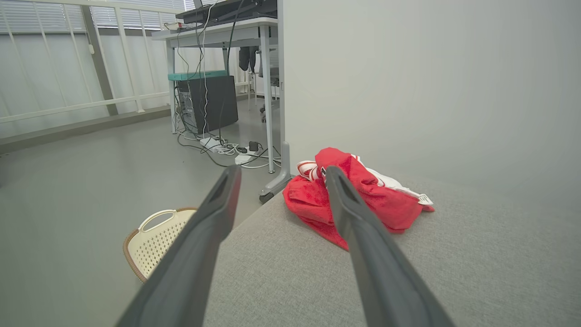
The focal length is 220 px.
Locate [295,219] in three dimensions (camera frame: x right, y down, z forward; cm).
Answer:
(0.8, 9.9, 35.9)

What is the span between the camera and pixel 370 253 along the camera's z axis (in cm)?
6.4

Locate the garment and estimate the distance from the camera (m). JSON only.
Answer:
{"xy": [387, 206], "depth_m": 0.264}

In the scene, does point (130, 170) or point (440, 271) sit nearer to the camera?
point (440, 271)

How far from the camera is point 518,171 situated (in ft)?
1.926

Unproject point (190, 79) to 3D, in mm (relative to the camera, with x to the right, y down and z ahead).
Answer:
(-741, -588, 1636)

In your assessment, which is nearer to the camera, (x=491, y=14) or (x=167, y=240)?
(x=491, y=14)

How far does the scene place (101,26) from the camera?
75.41 inches

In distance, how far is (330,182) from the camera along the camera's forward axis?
0.318 feet

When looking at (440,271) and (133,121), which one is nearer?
(440,271)

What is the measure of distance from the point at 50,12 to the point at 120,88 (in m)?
0.781

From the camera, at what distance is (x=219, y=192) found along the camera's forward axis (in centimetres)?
8.5

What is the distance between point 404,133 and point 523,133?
291 millimetres

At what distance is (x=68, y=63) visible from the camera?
1869 millimetres

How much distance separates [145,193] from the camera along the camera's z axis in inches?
46.49

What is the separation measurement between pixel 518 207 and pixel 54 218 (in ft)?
5.483

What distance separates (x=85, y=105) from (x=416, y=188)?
2.828 meters

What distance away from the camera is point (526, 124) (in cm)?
54.7
